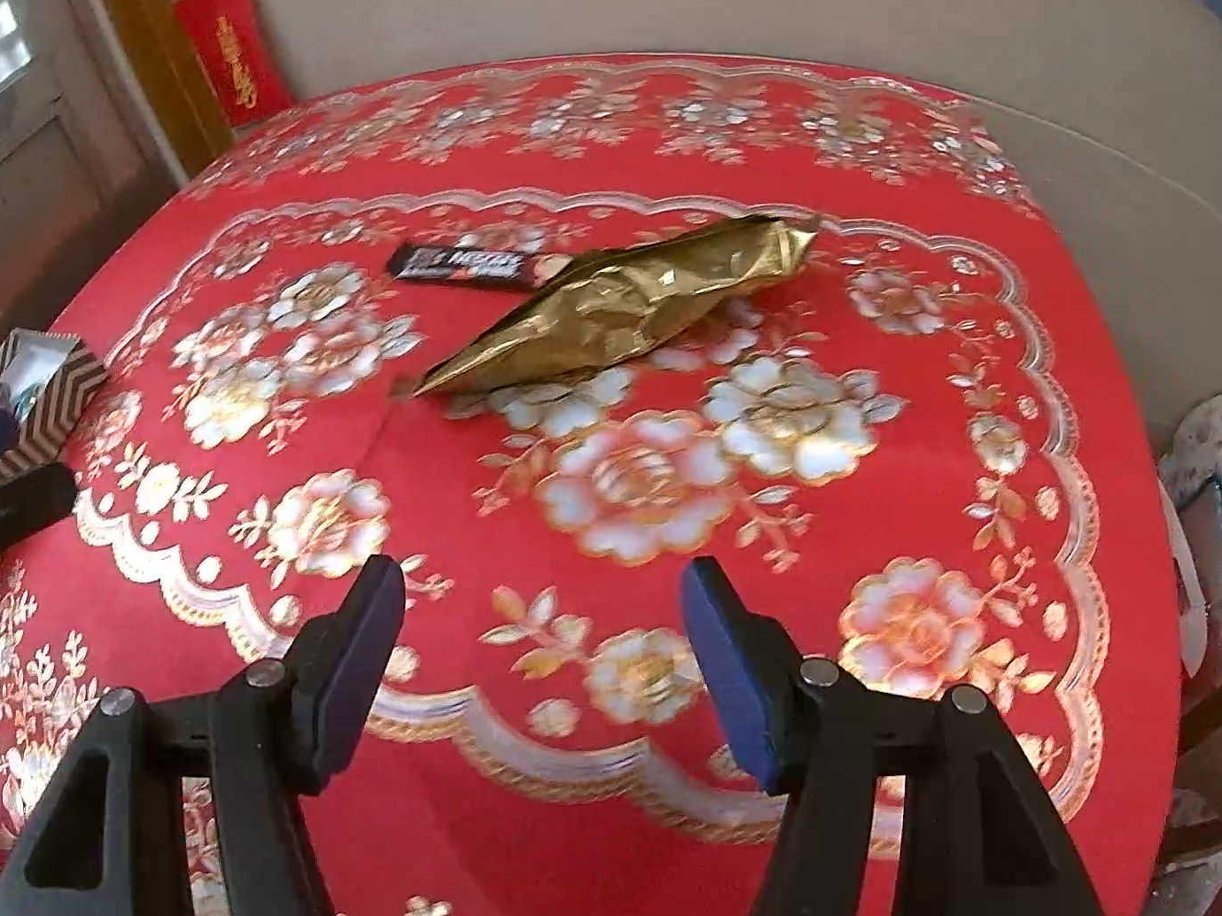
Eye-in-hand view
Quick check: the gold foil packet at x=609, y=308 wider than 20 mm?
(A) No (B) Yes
B
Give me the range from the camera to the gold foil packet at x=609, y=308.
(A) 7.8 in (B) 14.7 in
A
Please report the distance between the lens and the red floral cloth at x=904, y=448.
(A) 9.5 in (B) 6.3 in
B
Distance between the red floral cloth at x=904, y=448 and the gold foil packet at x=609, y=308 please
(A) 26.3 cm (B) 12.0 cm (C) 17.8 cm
B
